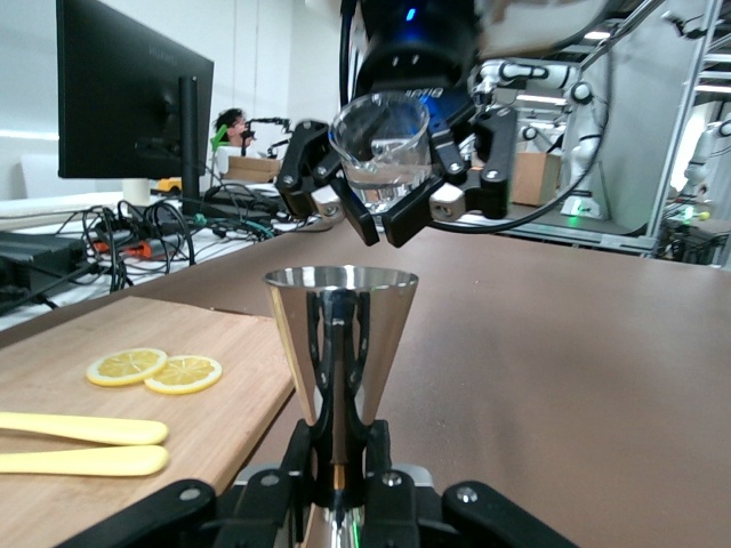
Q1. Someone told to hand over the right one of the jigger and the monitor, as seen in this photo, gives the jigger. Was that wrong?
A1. no

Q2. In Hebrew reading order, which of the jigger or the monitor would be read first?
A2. the jigger

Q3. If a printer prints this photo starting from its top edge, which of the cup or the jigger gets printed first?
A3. the cup

